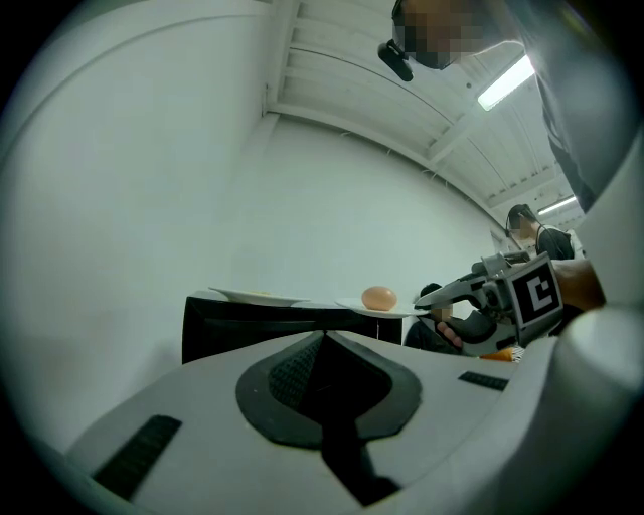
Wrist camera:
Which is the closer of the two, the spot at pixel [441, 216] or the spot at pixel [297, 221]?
The spot at pixel [297, 221]
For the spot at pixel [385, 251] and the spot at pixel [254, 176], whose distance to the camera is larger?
The spot at pixel [385, 251]
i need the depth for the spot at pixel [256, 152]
104 centimetres
